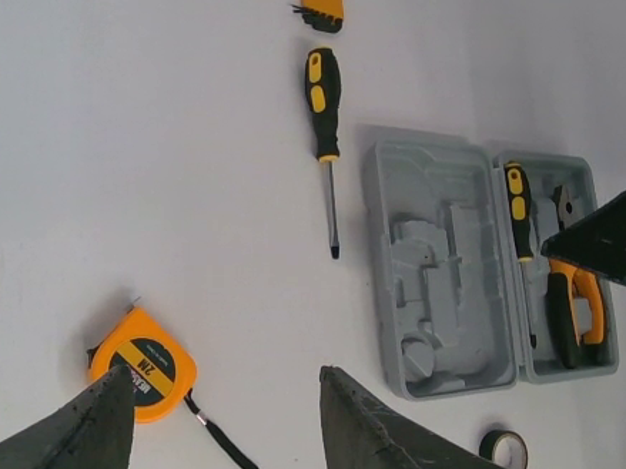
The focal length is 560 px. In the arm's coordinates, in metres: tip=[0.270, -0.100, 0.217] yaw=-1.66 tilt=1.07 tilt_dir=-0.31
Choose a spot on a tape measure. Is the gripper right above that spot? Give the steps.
Tape measure: pixel (164, 371)
Where the gripper would land: (100, 390)
Error right in the picture: about 0.035 m
Error up in the picture: about 0.011 m
Picture right, in the arm's axes = (cos(yaw), sin(yaw)) = (cos(-1.66), sin(-1.66)) = (-0.089, -0.996)
Picture up, in the arm's axes = (-sin(yaw), cos(yaw)) = (0.996, -0.089)
Move = error right * picture right + error up * picture up = 0.035 * (-0.089, -0.996) + 0.011 * (0.996, -0.089) = (0.008, -0.036) m
Goal = tip + move = (0.270, -0.100) + (0.008, -0.036) = (0.278, -0.136) m
Length of the move = sqrt(0.008^2 + (-0.036)^2) = 0.037 m
Lined up (within 0.02 m)? 0.037 >= 0.02, so no
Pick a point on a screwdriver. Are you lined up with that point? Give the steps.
Screwdriver: pixel (322, 74)
Where the gripper would land: (100, 390)
Error right in the picture: about 0.150 m
Error up in the picture: about 0.229 m
Picture right, in the arm's axes = (cos(yaw), sin(yaw)) = (cos(-1.66), sin(-1.66)) = (-0.089, -0.996)
Picture up, in the arm's axes = (-sin(yaw), cos(yaw)) = (0.996, -0.089)
Move = error right * picture right + error up * picture up = 0.150 * (-0.089, -0.996) + 0.229 * (0.996, -0.089) = (0.215, -0.170) m
Goal = tip + move = (0.270, -0.100) + (0.215, -0.170) = (0.485, -0.270) m
Length of the move = sqrt(0.215^2 + (-0.170)^2) = 0.274 m
Lined up (within 0.02 m)? 0.274 >= 0.02, so no
